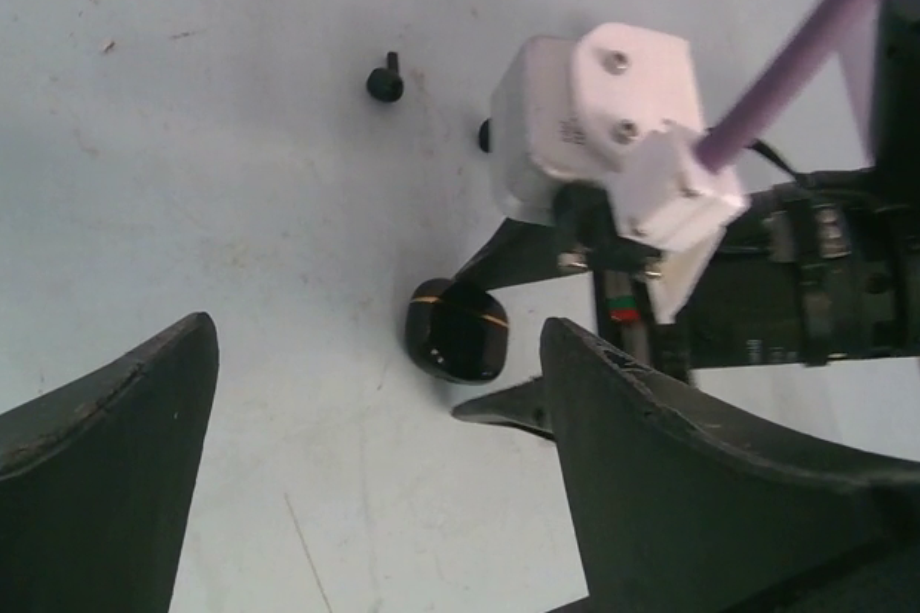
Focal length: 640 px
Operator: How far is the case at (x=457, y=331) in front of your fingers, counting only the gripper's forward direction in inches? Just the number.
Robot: 2.9
